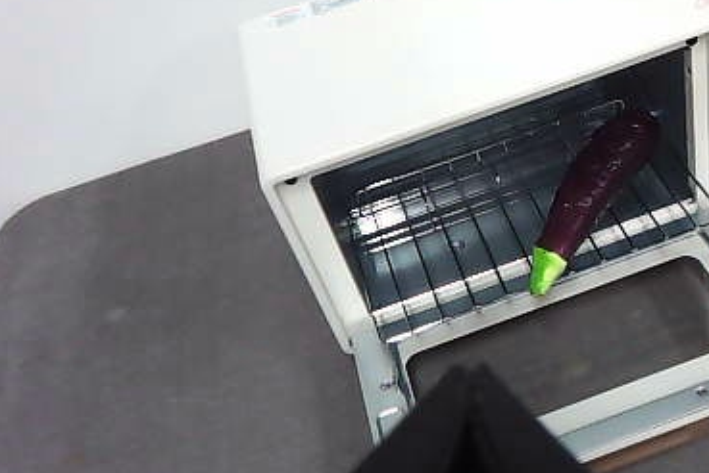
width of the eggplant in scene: 3.6 cm.
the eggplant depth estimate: 61.1 cm.
